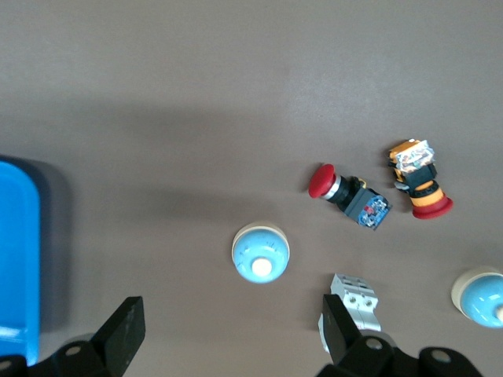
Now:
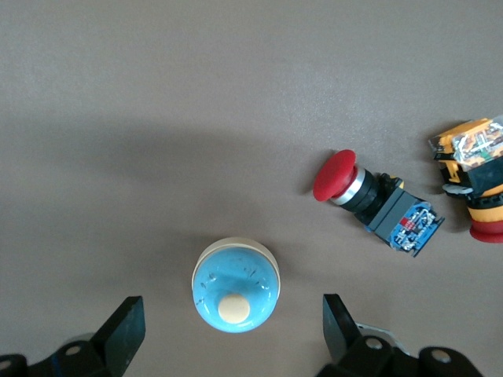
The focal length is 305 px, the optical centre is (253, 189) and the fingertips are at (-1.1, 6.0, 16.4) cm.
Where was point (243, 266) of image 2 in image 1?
[266, 240]
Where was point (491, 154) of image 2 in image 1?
[420, 164]
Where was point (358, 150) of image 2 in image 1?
[337, 161]
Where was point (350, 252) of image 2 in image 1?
[334, 228]
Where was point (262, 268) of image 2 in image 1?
[278, 241]
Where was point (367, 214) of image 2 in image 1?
[344, 204]
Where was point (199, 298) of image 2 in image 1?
[239, 262]
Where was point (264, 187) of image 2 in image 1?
[276, 188]
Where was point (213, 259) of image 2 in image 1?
[246, 237]
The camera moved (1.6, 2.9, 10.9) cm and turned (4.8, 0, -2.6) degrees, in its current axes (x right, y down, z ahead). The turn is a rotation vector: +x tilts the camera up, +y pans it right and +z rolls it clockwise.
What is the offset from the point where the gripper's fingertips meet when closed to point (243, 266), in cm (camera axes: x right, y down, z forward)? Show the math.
Match in image 1: (266, 240)
Lens distortion: small
Without the rotation = (266, 240) rotated by (-4.8, 0, 2.6) degrees = (263, 267)
Shift in x = 263 - 243 = 20 px
Pixels from centre = 263 - 253 = 10 px
Depth = (focal length * move right - pixels from centre * move ahead) / shift = (305 * 1.6 - 10 * 10.9) / 20 = (488 - 109) / 20 = 379 / 20 = 18.9 cm
Right of the camera = (x - centre x) * depth / focal length = (243 - 253) * 18.9 / 305 = -0.6 cm
Down from the camera = (y - centre y) * depth / focal length = (266 - 189) * 18.9 / 305 = 4.8 cm
From the fingertips = (right, down, depth) - fingertips = (-0.6, 4.8, 18.9) - (-1.1, 6.0, 16.4) = (0.5, -1.2, 2.5) cm
Is that point where the fingertips would close? no
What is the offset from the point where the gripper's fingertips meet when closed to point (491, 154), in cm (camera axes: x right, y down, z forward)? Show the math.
Match in image 1: (420, 164)
Lens distortion: small
Without the rotation = (420, 164) rotated by (-4.8, 0, 2.6) degrees = (420, 197)
Shift in x = 420 - 491 = -71 px
Pixels from centre = 420 - 253 = 167 px
Depth = (focal length * move right - pixels from centre * move ahead) / shift = (305 * 1.6 - 167 * 10.9) / (-71) = (488 - 1820.3) / (-71) = -1332.3 / (-71) = 18.8 cm
Right of the camera: about 14.9 cm
Down from the camera: about -2.2 cm
From the fingertips = (right, down, depth) - fingertips = (14.9, -2.2, 18.8) - (-1.1, 6.0, 16.4) = (16.0, -8.2, 2.4) cm
Is that point where the fingertips would close? no
